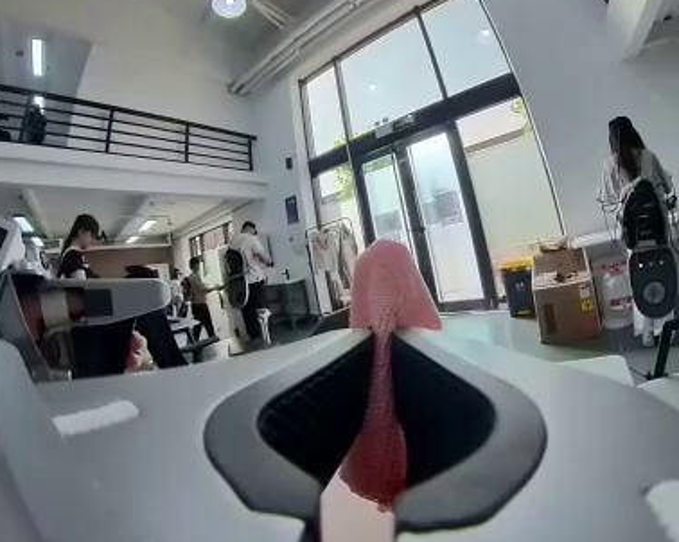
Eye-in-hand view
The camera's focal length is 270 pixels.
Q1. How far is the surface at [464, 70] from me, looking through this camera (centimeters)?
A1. Depth: 243.5 cm.

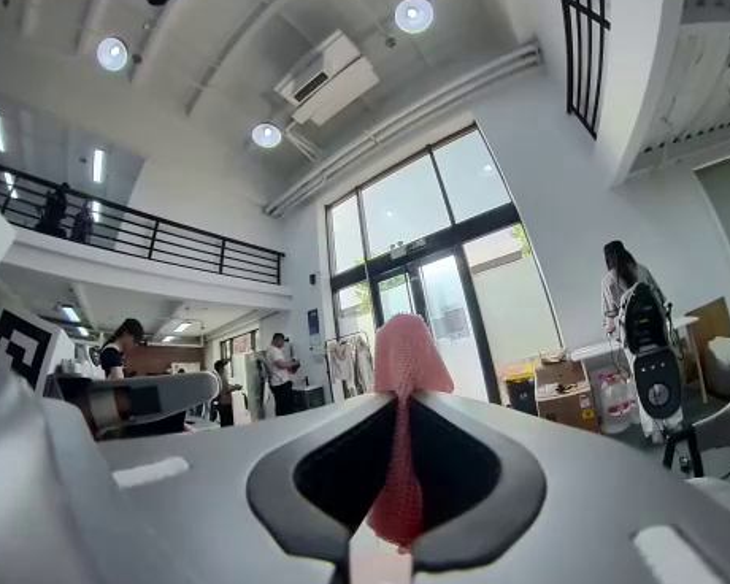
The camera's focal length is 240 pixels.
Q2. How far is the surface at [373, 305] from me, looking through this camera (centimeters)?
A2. Depth: 385.5 cm.

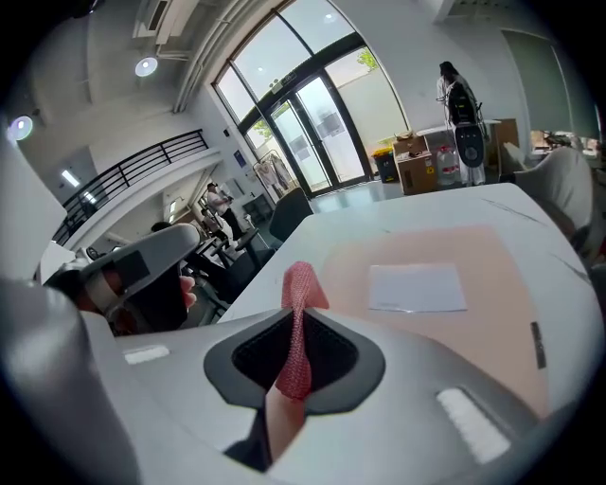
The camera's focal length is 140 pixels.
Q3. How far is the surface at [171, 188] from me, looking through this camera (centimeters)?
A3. Depth: 347.5 cm.

